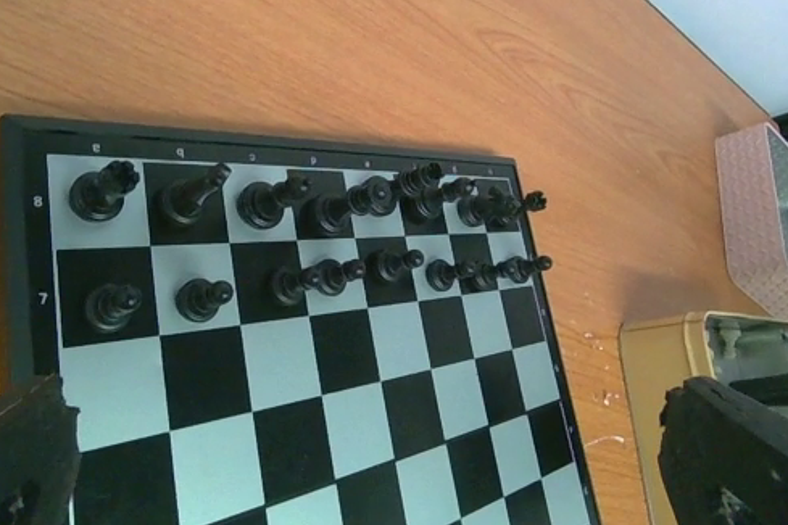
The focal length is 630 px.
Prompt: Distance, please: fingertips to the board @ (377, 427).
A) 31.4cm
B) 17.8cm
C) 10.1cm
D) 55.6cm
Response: B

